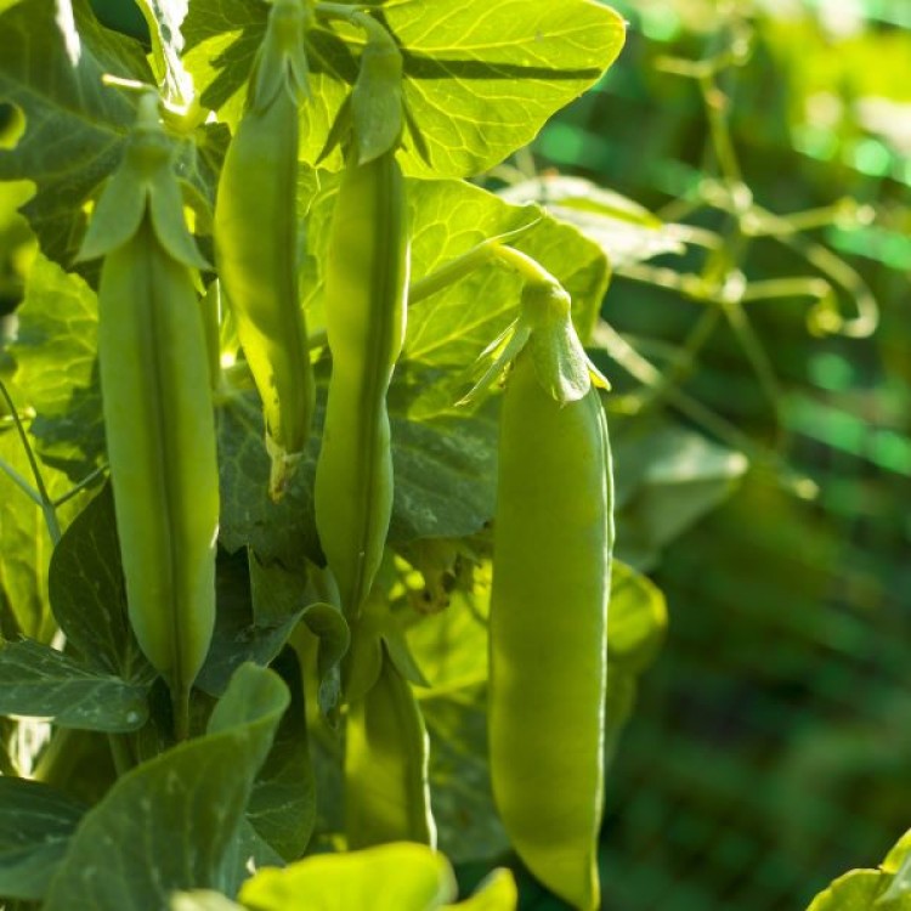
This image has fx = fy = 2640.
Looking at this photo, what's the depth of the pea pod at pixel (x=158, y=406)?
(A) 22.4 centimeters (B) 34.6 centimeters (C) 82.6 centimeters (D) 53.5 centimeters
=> (B)
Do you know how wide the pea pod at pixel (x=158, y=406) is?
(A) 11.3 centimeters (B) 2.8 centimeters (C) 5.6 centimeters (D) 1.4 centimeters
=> (D)
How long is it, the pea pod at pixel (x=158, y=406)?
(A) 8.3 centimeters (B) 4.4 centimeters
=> (A)
